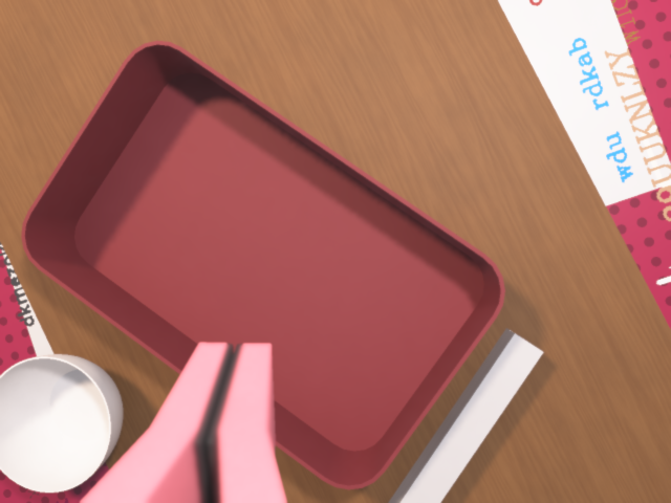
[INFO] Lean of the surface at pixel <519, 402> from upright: 90 deg
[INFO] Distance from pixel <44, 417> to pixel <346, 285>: 0.259 metres
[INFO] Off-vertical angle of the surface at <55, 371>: 39 deg
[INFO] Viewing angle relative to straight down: 6 deg
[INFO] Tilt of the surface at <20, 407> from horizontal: 63 deg
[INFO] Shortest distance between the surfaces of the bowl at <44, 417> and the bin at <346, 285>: 0.043 metres
